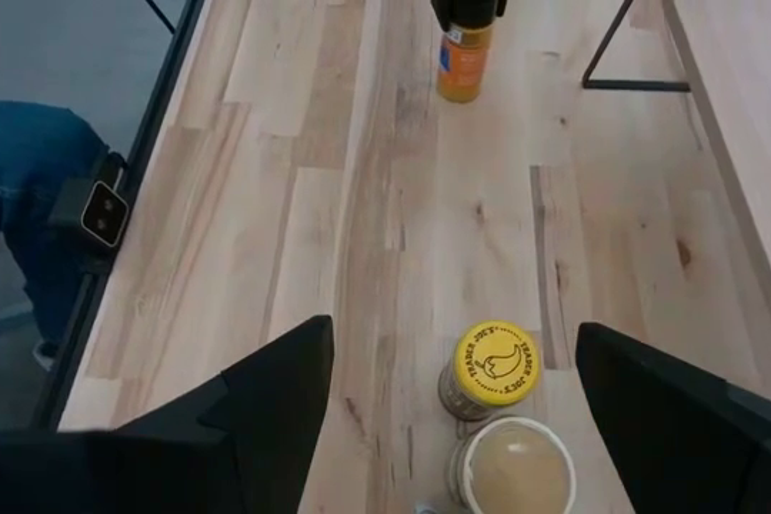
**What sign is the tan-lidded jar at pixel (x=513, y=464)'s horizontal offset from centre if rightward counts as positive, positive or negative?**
positive

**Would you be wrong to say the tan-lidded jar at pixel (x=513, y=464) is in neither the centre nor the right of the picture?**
yes

